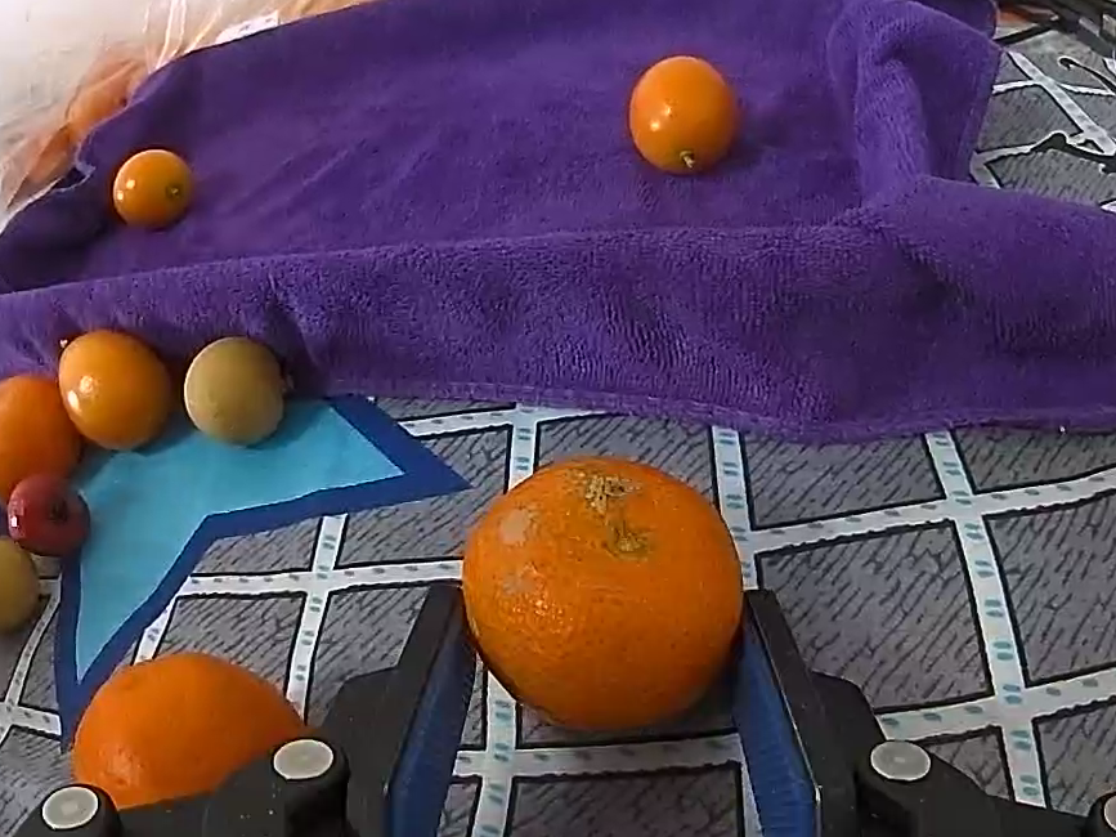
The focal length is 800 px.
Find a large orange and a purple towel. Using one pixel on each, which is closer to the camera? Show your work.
Large orange: pixel (603, 580), depth ~ 9.9 cm
Purple towel: pixel (425, 202), depth ~ 24.0 cm
Comparison: 9.9 < 24.0
Closer to the camera: large orange
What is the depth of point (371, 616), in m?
0.146
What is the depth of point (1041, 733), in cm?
10.4
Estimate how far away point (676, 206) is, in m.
0.211
